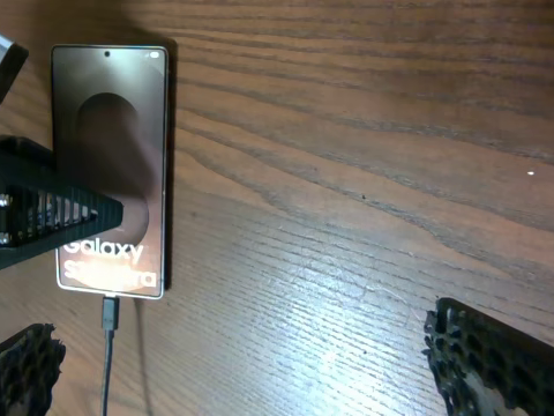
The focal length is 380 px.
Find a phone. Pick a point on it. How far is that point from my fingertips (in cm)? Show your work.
Where the fingertips would meet: pixel (227, 344), depth ~ 9.5 cm
Phone: pixel (110, 79), depth ~ 23.5 cm
Forward = object depth - fingertip depth = 23.5 - 9.5 = 14.0 cm
Right of the fingertips ~ -7.4 cm
Down from the fingertips ~ -11.5 cm
Distance = sqrt(forward**2 + right**2 + down**2) = sqrt(14.0**2 + (-7.4)**2 + (-11.5)**2) = 19.6 cm
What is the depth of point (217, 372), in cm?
24.5
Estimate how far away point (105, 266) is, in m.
0.259
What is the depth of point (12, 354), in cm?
7.6
